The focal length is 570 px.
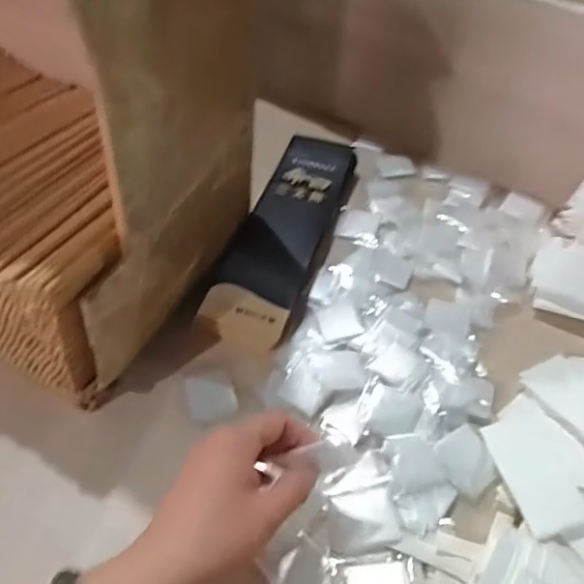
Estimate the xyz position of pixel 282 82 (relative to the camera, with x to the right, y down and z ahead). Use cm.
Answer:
(-1.1, -25.5, 69.7)

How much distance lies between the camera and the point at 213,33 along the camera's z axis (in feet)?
1.29

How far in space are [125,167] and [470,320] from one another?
1.117 ft

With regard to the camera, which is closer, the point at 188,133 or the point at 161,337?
the point at 188,133

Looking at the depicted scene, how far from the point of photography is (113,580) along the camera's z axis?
29.6 centimetres

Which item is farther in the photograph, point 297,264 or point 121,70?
point 297,264

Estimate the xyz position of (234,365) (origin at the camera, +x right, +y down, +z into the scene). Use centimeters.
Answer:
(-5.0, 6.5, 49.8)

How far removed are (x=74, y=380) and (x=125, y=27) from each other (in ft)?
0.82

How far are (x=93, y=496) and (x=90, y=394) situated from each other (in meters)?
0.07

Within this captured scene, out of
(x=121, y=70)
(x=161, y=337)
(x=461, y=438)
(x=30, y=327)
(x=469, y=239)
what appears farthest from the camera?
(x=469, y=239)

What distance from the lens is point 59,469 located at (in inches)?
16.85

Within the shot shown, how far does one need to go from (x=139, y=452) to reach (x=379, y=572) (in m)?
0.20

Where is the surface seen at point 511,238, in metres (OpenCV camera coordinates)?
(0.227, -0.055, 0.588)

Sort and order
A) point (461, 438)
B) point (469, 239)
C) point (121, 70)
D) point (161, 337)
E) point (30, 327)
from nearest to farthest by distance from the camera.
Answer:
point (121, 70) < point (30, 327) < point (461, 438) < point (161, 337) < point (469, 239)

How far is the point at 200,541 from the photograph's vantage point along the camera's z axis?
0.32 m

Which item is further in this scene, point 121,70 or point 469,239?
point 469,239

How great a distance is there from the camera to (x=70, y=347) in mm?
402

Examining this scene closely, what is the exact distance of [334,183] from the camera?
24.39 inches

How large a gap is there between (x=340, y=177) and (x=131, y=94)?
32.9 centimetres

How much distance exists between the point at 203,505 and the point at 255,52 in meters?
0.53

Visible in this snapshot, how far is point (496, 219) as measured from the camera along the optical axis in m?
0.61

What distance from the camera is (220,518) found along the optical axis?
1.074 ft

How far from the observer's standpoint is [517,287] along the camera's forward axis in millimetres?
552
